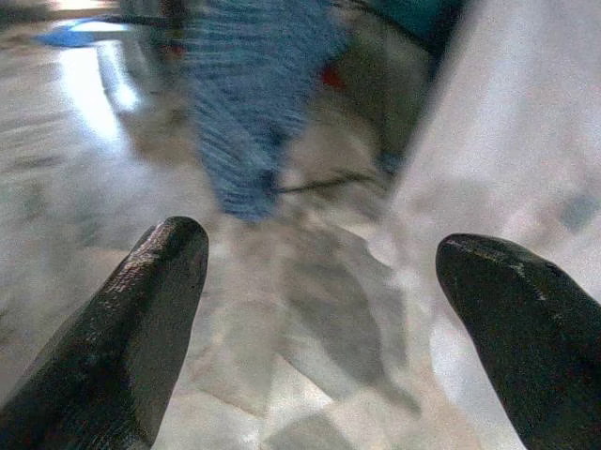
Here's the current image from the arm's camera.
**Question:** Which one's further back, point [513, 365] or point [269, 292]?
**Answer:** The farther one is point [269, 292].

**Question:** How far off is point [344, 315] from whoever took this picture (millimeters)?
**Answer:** Looks like 929 mm.

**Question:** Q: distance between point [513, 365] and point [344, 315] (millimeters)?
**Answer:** Approximately 880 mm.

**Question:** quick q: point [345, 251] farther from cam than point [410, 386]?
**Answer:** yes

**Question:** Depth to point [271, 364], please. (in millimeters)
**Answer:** I'd say 843 mm.

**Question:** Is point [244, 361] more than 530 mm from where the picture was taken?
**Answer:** yes

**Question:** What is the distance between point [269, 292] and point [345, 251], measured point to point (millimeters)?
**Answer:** Just about 245 mm.

